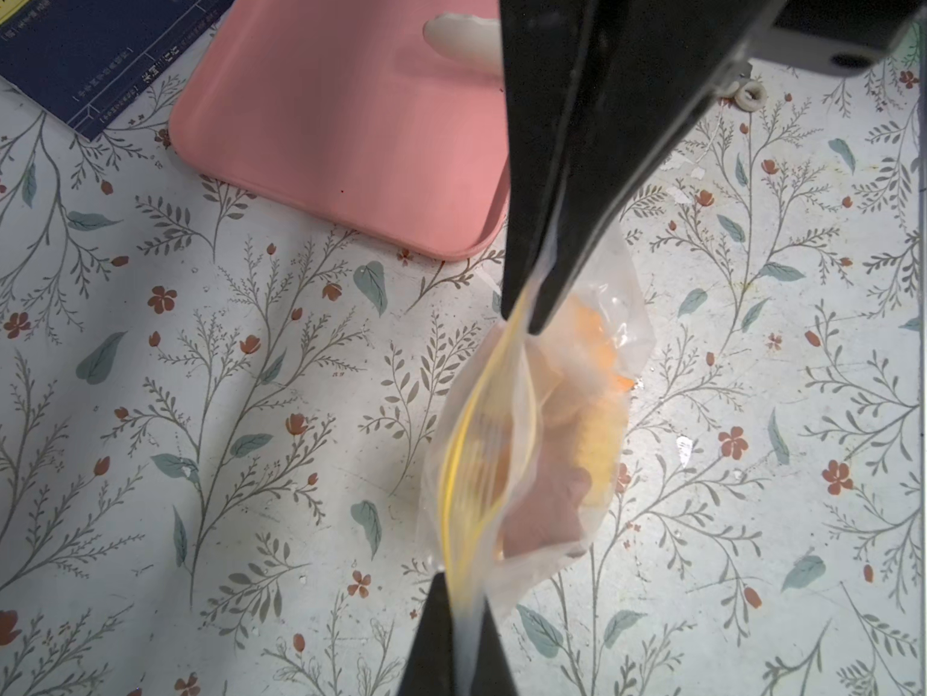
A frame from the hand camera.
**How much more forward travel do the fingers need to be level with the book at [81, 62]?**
10.1 inches

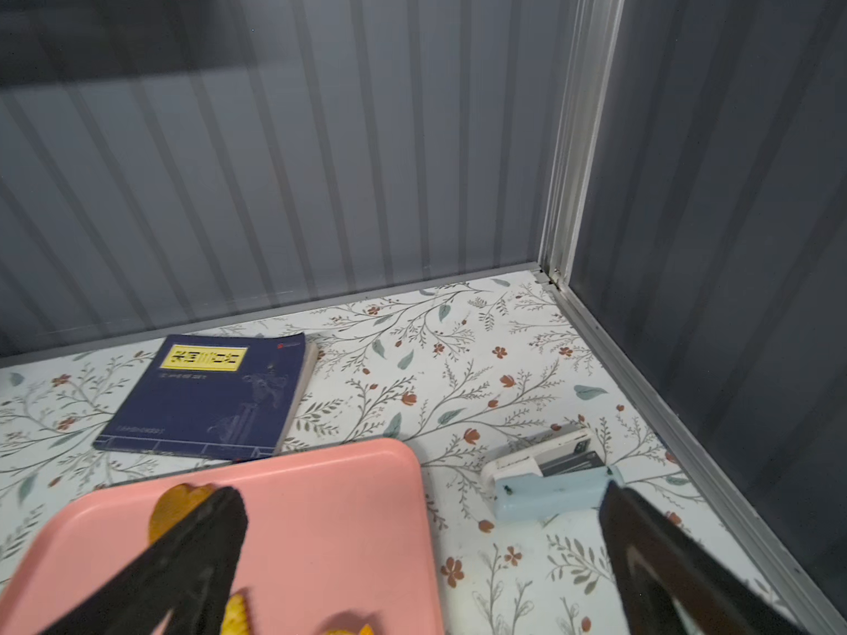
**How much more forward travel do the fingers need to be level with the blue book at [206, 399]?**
9.2 inches

